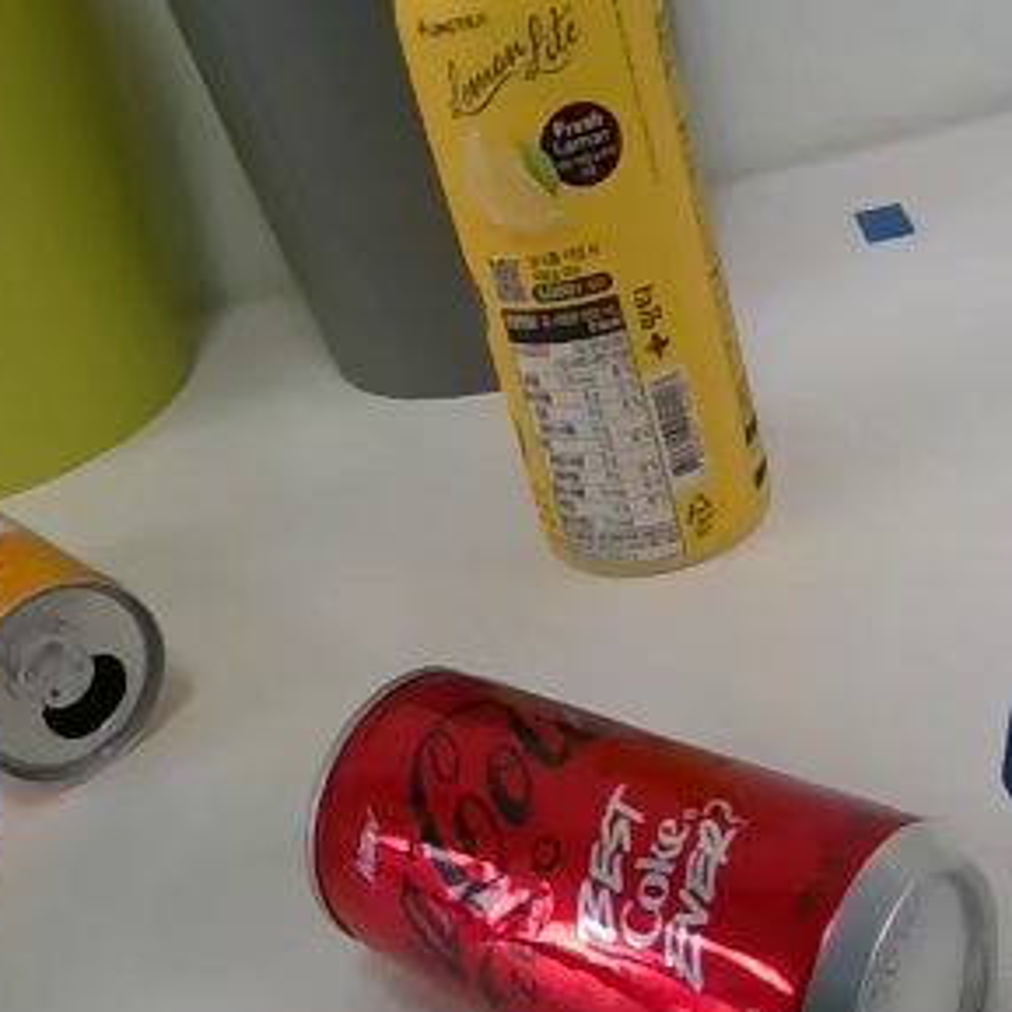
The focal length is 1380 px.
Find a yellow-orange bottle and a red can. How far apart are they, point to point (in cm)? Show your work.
Yellow-orange bottle: at (534, 36), depth ≈ 30.6 cm
Red can: at (838, 992), depth ≈ 17.5 cm
Offset across the image ≈ 15.6 cm
Depth offset = 30.6 − 17.5 = 13.1 cm
Straight-line distance = √(offset across the image² + depth offset²) = √(15.6² + 13.1²) = 20.4 cm
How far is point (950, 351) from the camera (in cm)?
43.2
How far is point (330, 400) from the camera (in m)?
0.535
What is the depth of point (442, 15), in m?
0.310
